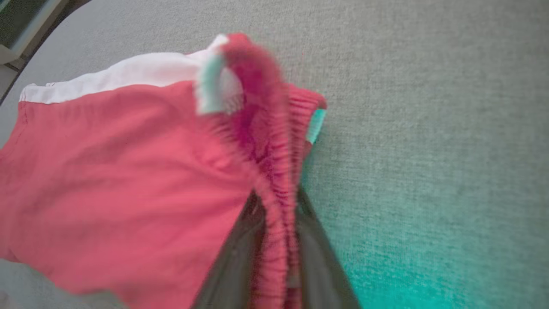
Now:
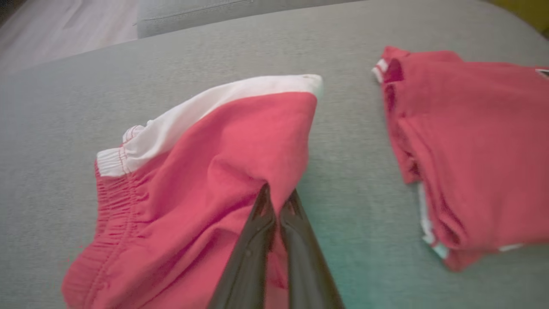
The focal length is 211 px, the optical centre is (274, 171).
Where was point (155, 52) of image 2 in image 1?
out of view
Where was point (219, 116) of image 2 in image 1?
moved
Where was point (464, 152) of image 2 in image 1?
out of view
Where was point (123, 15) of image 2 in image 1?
out of view
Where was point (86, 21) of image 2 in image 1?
out of view
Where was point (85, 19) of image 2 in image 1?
out of view
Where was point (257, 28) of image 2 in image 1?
out of view
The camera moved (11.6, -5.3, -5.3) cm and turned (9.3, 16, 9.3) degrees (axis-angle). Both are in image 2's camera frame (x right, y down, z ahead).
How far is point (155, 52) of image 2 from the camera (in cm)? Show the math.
In image 1: out of view, so can't triangulate
Depth by eye ≈ 26.5 cm
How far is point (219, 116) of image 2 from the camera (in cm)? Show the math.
In image 1: it moved, so can't triangulate
Depth by eye ≈ 11.5 cm
